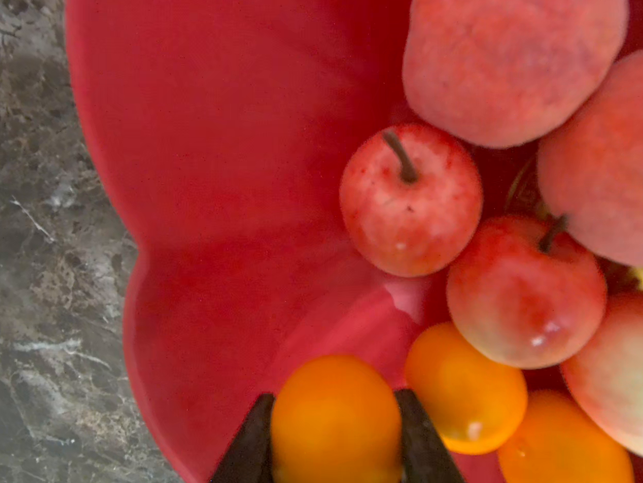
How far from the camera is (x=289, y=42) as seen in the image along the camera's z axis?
0.08 meters

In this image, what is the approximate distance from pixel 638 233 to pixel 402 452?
2.52 inches

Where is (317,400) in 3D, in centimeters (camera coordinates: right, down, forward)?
(0.0, 3.2, 8.0)

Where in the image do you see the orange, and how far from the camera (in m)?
[336,437], 0.075 m

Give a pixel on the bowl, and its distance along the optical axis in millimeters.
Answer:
(218, 118), 78 millimeters

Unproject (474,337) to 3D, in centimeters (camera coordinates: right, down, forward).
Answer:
(3.9, 2.2, 8.8)

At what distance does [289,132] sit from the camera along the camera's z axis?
0.289ft

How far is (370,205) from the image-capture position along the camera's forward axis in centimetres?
8.0

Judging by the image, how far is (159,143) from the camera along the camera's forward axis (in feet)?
0.25

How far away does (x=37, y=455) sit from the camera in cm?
22.5

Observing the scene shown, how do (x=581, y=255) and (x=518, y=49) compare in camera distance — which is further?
(x=581, y=255)

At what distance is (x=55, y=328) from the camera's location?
0.591ft

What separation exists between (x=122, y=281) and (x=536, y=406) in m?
0.16

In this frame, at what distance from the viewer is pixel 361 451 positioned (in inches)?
2.95

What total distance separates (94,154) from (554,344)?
108mm

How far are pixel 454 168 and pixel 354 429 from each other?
56 millimetres

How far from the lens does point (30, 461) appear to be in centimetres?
22.9

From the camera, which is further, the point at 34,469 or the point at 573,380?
the point at 34,469

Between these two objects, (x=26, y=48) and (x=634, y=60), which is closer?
(x=634, y=60)
